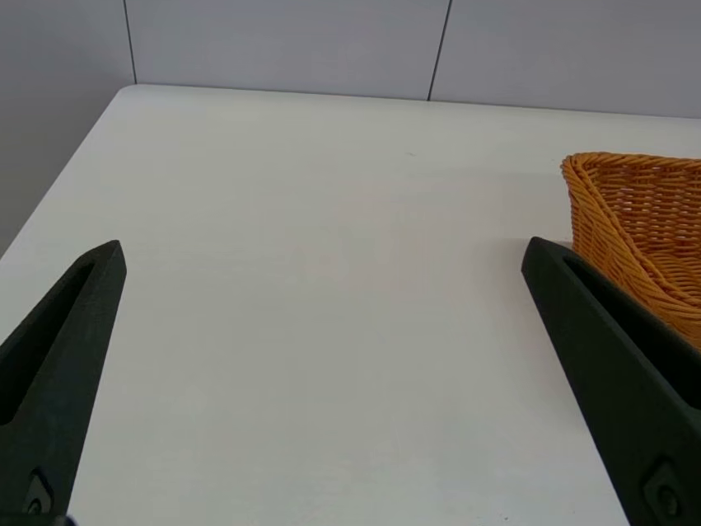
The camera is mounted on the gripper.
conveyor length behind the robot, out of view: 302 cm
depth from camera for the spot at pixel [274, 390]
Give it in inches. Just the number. 13.9
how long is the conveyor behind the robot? 302 cm
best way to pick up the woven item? Grip the rim gently, don't crush the weave.
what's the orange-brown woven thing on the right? It's a wicker-style basket.
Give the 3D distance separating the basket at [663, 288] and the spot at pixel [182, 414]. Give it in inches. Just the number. 12.0
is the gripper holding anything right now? No, the jaws are open with nothing between them.
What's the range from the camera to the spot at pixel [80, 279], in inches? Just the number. 3.8
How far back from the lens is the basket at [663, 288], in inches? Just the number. 13.4
